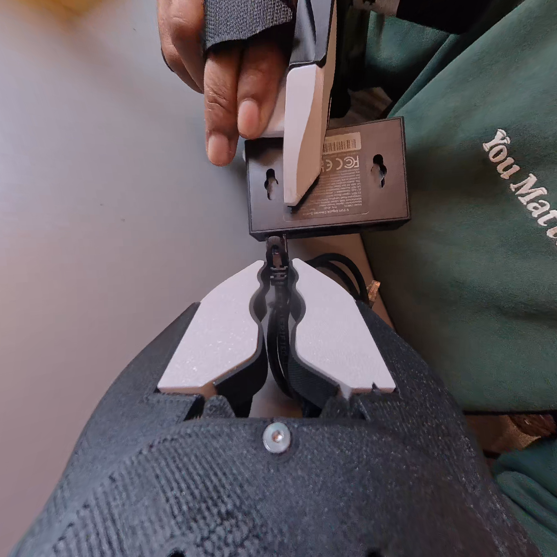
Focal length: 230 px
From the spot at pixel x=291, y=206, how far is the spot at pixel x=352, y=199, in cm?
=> Just about 3.2 cm.
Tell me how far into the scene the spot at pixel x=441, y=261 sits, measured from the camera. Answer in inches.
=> About 8.8 in from the camera.
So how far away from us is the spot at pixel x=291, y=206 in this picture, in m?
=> About 0.127 m from the camera.
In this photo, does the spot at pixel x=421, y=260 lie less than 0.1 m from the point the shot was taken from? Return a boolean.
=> False
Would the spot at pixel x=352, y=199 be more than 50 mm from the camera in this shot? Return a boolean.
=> True
